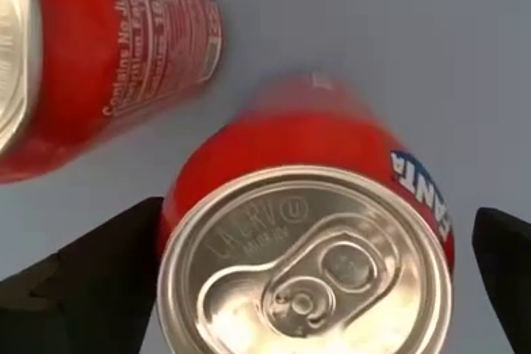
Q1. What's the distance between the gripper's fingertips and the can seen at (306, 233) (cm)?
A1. Distance from the claw tips to the can seen at (306, 233) is estimated at 3.3 centimeters.

